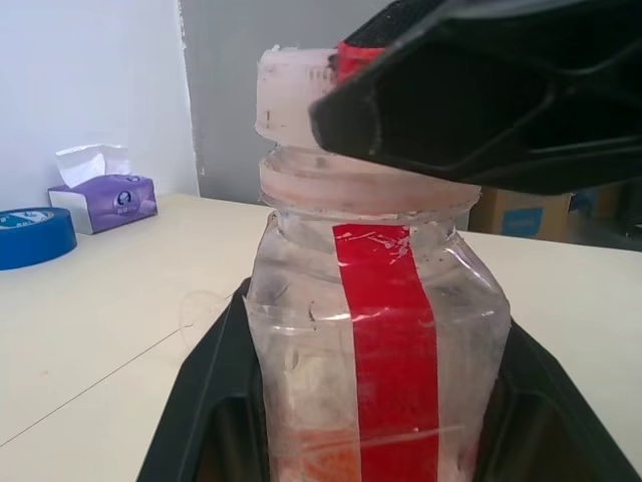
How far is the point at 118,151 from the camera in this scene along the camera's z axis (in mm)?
637

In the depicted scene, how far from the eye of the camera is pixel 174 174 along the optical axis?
80.8 cm

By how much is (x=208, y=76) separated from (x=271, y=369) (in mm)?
816

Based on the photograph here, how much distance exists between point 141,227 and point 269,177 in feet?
1.980

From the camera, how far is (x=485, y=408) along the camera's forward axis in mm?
62

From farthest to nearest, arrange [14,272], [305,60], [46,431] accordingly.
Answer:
[14,272]
[46,431]
[305,60]

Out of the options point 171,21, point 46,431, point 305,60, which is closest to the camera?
point 305,60

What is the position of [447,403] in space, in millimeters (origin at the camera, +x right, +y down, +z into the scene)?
(19, 24, 59)

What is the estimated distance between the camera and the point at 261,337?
0.063 metres

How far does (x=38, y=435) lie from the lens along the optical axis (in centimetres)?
22.9

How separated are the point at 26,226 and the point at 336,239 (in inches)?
20.96

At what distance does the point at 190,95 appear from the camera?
2.634ft

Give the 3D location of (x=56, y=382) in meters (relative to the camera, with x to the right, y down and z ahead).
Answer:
(-0.186, 0.097, 0.272)

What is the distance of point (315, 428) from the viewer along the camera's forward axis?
0.201 feet

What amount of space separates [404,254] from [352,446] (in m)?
0.031

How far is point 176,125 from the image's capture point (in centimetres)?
79.2

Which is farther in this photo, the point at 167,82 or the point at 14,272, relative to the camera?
the point at 167,82

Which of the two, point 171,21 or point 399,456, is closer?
point 399,456

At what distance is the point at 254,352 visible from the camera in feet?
0.211

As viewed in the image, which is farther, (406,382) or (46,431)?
(46,431)

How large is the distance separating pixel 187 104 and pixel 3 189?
0.373 metres

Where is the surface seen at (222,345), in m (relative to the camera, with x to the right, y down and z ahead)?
(-0.017, 0.017, 0.066)

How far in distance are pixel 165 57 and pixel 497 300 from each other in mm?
838
